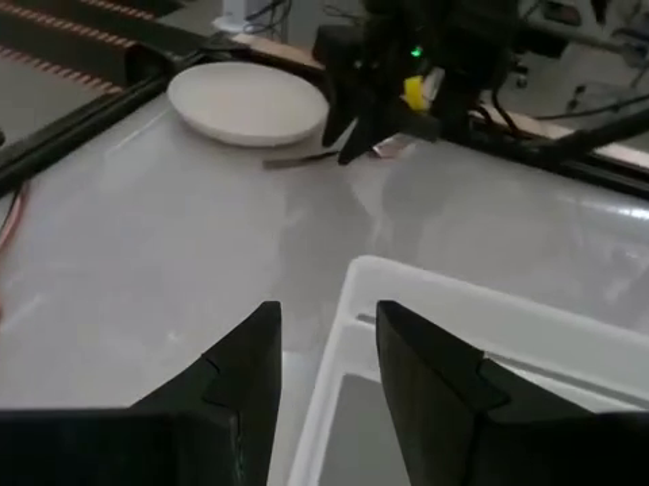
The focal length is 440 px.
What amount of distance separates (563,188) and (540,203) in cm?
6.3

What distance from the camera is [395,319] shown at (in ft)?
0.320

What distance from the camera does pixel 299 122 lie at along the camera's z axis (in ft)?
1.766

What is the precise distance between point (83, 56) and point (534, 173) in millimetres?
2732

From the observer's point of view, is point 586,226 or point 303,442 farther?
point 586,226

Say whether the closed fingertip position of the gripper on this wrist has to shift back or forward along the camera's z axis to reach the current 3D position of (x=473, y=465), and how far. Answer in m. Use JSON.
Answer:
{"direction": "back", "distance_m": 0.044}

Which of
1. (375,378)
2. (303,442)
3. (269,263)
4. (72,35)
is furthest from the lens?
(72,35)

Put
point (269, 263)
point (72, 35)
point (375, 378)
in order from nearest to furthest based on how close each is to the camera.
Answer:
point (375, 378), point (269, 263), point (72, 35)

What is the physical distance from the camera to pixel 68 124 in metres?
0.452

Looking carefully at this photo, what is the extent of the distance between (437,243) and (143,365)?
29.6 cm

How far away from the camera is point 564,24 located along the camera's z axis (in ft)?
3.288

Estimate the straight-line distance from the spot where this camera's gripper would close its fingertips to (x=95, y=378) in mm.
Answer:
235

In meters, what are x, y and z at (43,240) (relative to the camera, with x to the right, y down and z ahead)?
(-0.235, -0.002, 0.350)

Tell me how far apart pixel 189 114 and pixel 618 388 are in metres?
0.485

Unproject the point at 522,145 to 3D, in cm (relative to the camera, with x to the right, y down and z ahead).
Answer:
(26.8, -13.3, 61.1)

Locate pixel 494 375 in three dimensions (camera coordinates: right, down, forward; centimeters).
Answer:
(2.6, 2.1, 7.0)

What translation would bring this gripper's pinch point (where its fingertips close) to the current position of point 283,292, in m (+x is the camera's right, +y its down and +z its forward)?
(-0.038, 0.021, 0.252)

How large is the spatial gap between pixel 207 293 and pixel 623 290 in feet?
1.317

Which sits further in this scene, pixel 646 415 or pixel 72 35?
pixel 72 35

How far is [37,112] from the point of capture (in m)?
1.992

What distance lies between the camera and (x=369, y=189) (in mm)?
495

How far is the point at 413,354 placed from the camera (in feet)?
0.282

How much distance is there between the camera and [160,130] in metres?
0.503

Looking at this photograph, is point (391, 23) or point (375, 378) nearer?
point (375, 378)

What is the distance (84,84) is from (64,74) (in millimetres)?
154

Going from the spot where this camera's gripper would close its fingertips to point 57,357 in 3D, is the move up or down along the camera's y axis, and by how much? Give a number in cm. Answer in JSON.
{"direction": "down", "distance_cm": 5.6}

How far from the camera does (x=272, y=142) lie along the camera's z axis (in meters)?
0.501
